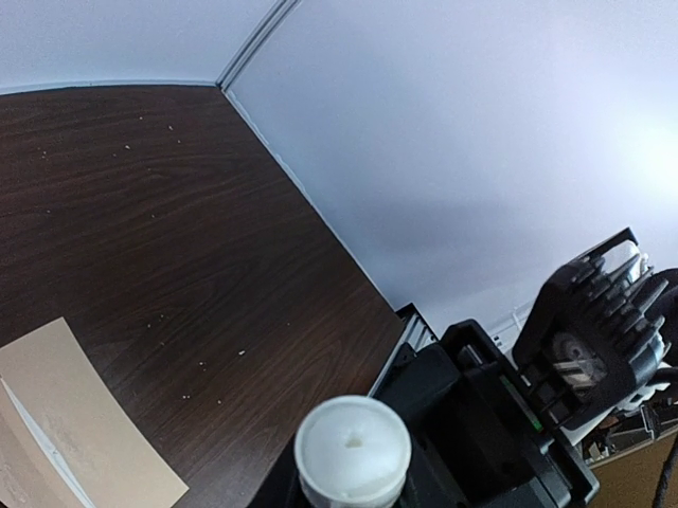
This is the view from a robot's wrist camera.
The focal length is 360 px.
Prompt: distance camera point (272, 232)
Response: Point (272, 232) sits about 60.7 cm away.

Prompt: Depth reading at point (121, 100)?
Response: Depth: 49.2 cm.

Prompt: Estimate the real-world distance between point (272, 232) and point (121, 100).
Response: I get 37.1 cm.

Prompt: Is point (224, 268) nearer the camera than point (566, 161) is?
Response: Yes.

